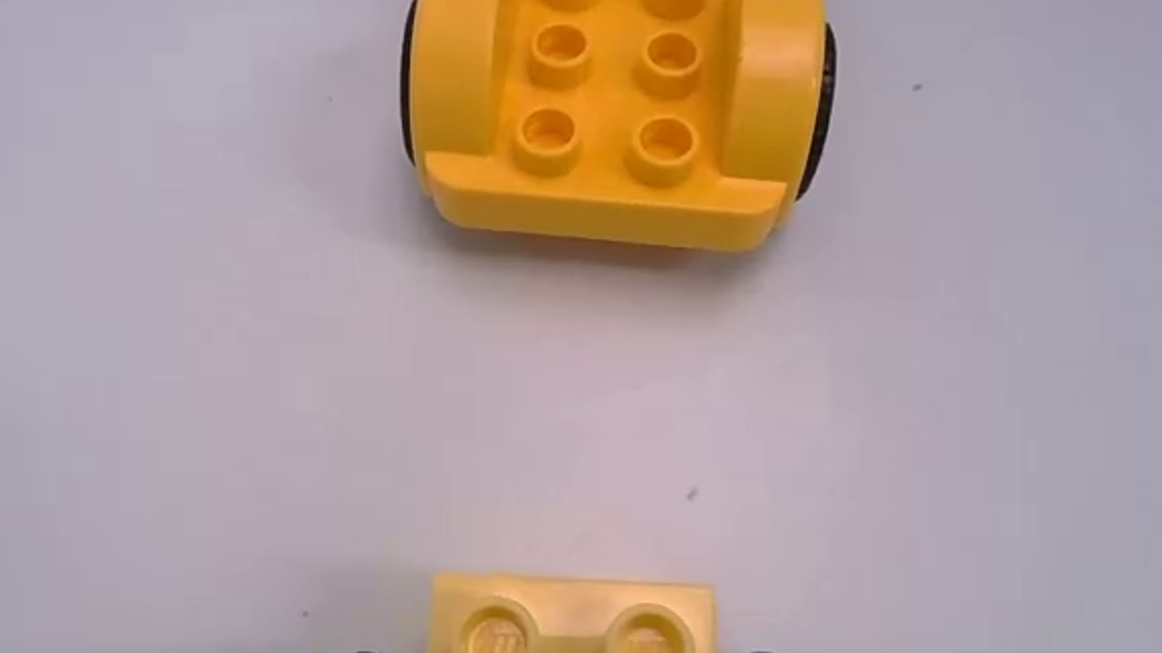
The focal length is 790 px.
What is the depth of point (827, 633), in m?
0.105
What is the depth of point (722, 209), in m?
0.107
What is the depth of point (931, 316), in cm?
12.3
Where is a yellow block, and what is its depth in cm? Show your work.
Position in the image: (616, 81)
Opposite edges: (407, 88), (821, 88)
Span in pixels = 821 − 407 = 414 px
Physical span ≈ 5.6 cm
Depth = focal length × physical span / span in pixels = 790 × 5.6 / 414 = 10.7 cm
